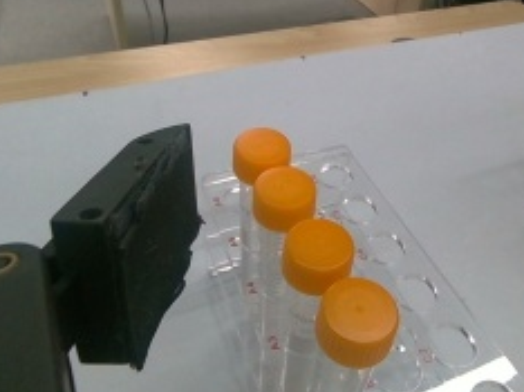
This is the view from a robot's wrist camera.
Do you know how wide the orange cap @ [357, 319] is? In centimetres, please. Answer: To grasp the orange cap @ [357, 319], the gripper must open about 2.0 cm.
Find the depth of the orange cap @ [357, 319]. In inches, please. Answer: The orange cap @ [357, 319] appears at a camera distance of 4.8 in.
